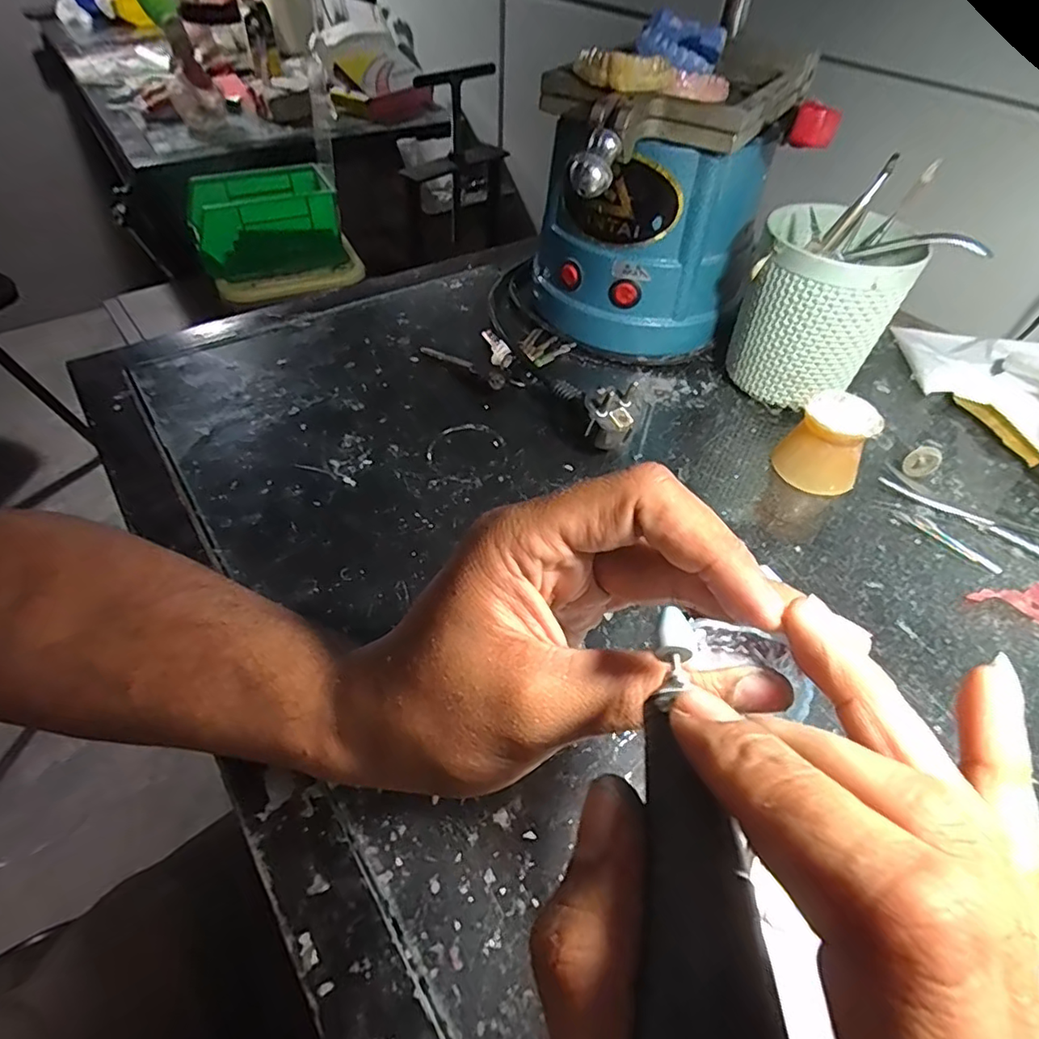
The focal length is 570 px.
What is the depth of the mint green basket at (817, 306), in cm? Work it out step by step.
Edge pixels: (842, 206), (751, 398)
Actual size ≈ 15.1 cm
Size in the image = √((842 − 751)² + (398 − 206)²) = 212 px
Distance from the camera = focal length × actual size / size in the image = 570 × 15.1 / 212 = 40.6 cm
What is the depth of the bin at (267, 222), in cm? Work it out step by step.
Edge pixels: (190, 230), (339, 210)
Actual size ≈ 19.0 cm
Size in the image = √((339 − 190)² + (230 − 210)²) = 150 px
Distance from the camera = focal length × actual size / size in the image = 570 × 19.0 / 150 = 72.2 cm
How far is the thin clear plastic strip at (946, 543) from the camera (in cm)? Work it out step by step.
Edge pixels: (893, 508), (1001, 572)
Actual size ≈ 7.5 cm
Size in the image = √((1001 − 893)² + (572 − 508)²) = 126 px
Distance from the camera = focal length × actual size / size in the image = 570 × 7.5 / 126 = 33.9 cm
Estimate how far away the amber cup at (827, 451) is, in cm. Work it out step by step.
Edge pixels: (851, 393), (800, 491)
Actual size ≈ 7.0 cm
Size in the image = √((851 − 800)² + (491 − 393)²) = 110 px
Distance from the camera = focal length × actual size / size in the image = 570 × 7.0 / 110 = 36.3 cm
